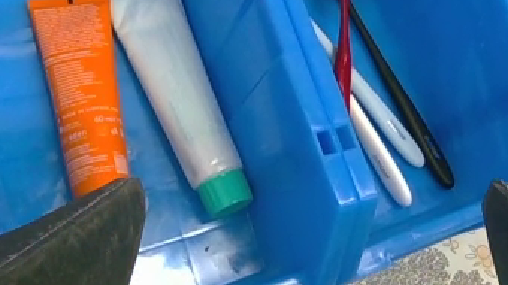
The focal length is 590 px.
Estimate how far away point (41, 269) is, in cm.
9.6
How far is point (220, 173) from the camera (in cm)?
32.6
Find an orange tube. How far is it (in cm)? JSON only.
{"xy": [81, 90], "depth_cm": 31.6}
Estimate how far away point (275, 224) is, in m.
0.32
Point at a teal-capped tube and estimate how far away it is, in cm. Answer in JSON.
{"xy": [178, 90], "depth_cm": 34.0}
